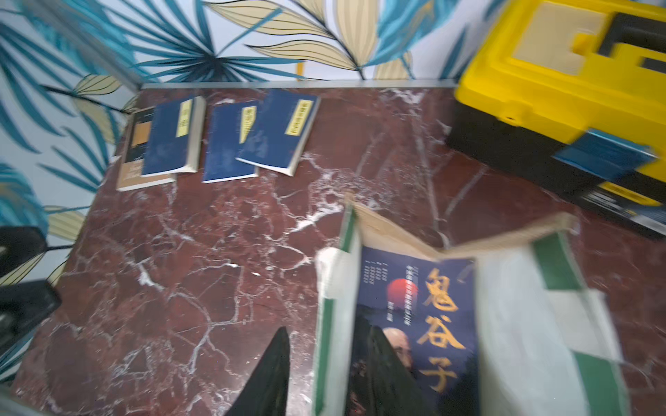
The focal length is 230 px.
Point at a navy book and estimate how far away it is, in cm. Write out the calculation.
Position in the image: (174, 142)
Endpoints: (169, 172), (179, 99)
Span in pixels = sqrt((179 - 169)**2 + (172 - 99)**2) = 74 px
True span ~ 18.3 cm
Depth = focal length * true span / span in pixels = 230 * 18.3 / 74 = 56.9 cm
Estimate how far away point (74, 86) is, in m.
0.57
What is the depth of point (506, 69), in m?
0.28
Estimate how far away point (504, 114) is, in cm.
30.6
